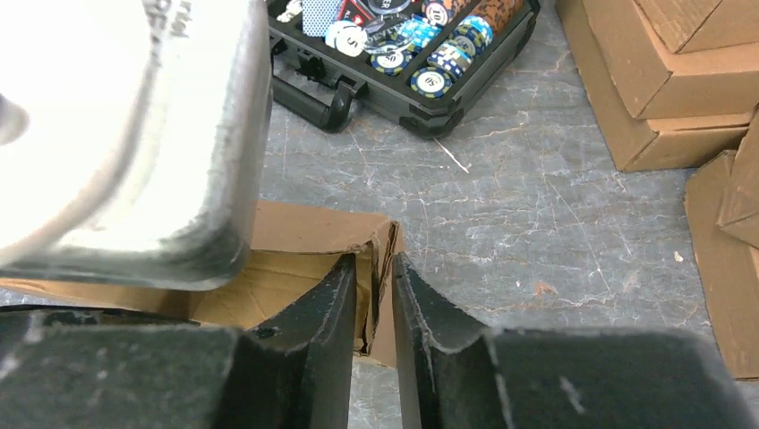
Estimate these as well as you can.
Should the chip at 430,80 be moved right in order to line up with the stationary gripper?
No.

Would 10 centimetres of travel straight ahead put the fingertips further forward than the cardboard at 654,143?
No.

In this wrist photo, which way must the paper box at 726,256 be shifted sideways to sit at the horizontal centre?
Left.

